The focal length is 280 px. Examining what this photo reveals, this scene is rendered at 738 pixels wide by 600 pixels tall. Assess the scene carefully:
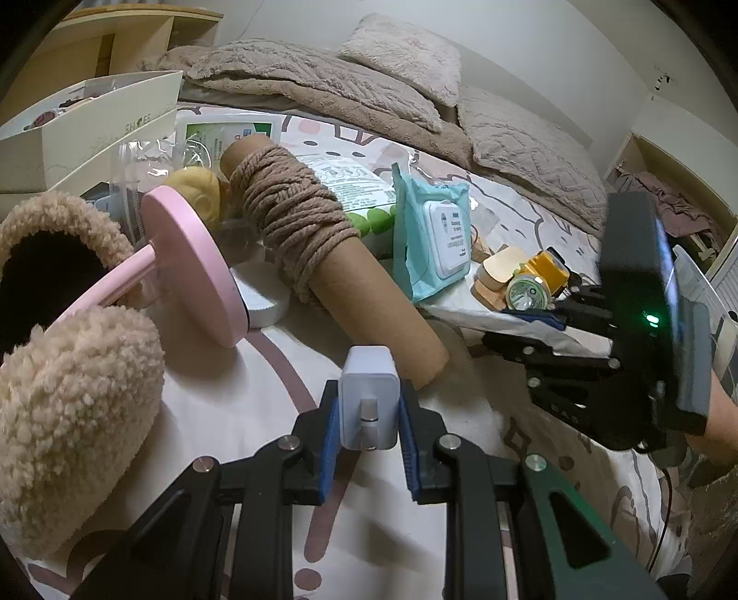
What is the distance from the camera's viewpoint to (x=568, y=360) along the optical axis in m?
0.141

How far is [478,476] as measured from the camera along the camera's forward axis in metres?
0.061

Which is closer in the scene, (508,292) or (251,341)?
(251,341)

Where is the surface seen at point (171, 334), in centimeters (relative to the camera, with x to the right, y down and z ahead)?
(-12.2, 1.1, 14.8)

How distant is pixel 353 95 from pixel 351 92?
1.1 cm

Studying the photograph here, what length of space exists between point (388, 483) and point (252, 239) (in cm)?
20.2

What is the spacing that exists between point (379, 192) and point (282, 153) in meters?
0.103

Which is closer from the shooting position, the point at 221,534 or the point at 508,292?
the point at 221,534

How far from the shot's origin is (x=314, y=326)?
188 mm

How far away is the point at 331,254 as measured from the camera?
15.1 centimetres

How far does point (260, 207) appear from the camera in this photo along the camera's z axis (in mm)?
146

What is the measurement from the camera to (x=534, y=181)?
0.669 metres

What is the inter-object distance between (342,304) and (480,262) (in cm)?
22.7

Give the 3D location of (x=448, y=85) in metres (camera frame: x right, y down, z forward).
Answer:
(0.245, -0.690, 0.608)

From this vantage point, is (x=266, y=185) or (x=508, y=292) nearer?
(x=266, y=185)

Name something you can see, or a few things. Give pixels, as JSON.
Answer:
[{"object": "fluffy slipper", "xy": [69, 401]}]

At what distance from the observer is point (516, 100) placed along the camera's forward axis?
0.789 meters

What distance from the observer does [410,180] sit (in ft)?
0.588
